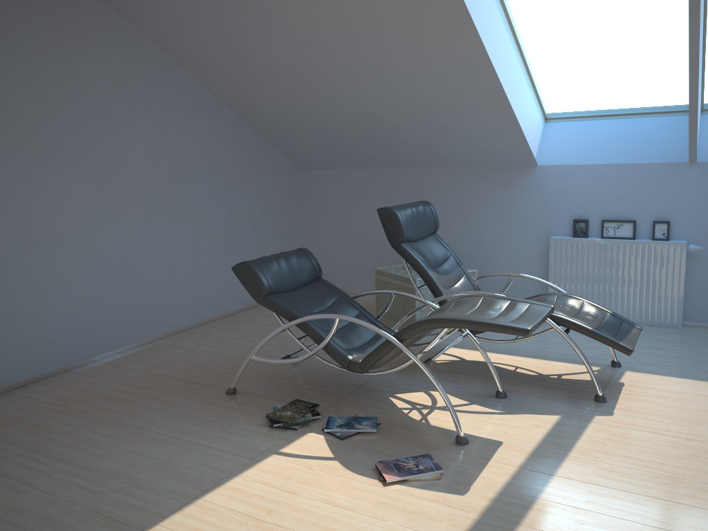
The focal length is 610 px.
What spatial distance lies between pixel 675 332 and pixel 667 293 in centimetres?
36

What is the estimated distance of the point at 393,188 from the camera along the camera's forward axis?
22.9 feet

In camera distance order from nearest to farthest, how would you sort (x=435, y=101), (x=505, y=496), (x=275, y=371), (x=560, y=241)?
1. (x=505, y=496)
2. (x=275, y=371)
3. (x=435, y=101)
4. (x=560, y=241)

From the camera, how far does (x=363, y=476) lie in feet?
10.4

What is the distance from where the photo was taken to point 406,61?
4.91m

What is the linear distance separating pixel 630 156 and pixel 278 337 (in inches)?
146

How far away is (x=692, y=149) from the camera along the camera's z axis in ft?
17.3

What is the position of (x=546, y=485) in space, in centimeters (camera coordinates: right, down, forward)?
(95, 108, 302)

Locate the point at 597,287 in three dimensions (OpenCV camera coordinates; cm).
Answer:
(235, 22, 593)

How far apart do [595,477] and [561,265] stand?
3.27 m

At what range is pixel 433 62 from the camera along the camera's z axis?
4.85 m

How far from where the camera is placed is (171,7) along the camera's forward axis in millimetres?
4896

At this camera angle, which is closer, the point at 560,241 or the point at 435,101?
the point at 435,101

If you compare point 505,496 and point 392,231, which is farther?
point 392,231

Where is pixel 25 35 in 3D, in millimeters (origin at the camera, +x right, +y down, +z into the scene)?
(-2397, -1680, 4480)

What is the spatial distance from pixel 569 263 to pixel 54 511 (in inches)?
191

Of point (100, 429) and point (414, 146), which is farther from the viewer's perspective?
point (414, 146)

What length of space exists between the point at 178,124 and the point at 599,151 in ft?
13.2

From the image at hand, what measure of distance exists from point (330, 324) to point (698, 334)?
3.44m

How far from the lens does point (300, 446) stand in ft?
11.5

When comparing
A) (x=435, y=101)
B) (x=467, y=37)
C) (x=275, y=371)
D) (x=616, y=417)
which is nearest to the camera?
(x=616, y=417)

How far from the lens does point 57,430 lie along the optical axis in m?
3.82

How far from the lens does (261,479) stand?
3.16 metres
